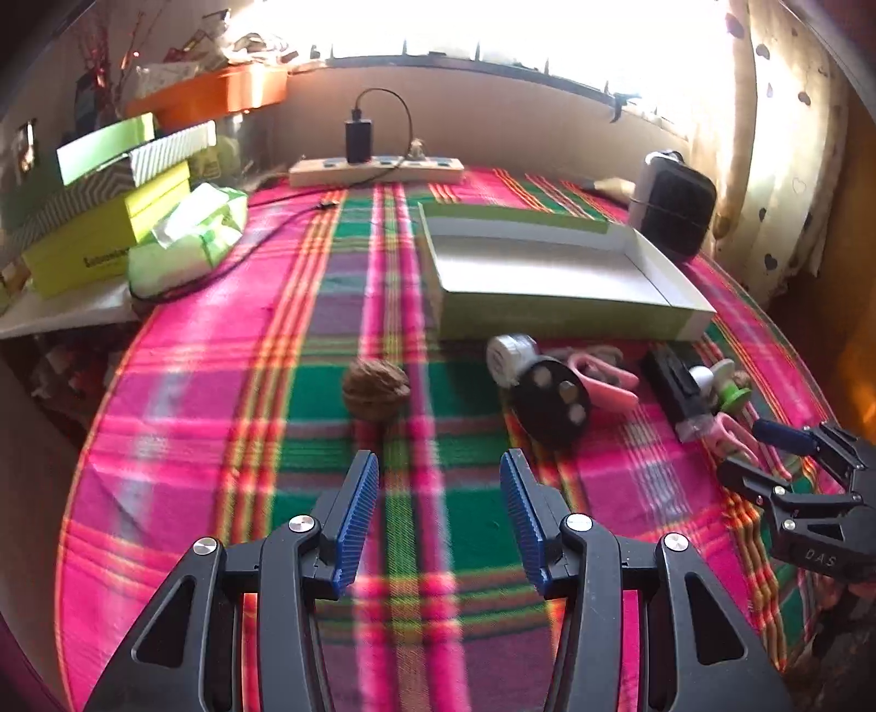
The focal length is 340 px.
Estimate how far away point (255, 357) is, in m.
0.185
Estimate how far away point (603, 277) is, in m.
0.284
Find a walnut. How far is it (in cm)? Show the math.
Location: (375, 389)
Edges: (342, 389), (409, 391)
Apparent size = √((409 − 342)² + (391 − 389)²) = 67 px
Real size ≈ 3.1 cm
Distance = focal length × real size ÷ apparent size = 340 × 3.1 ÷ 67 = 15.7 cm
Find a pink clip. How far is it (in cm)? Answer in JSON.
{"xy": [618, 398], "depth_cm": 16.9}
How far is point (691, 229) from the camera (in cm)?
31.5
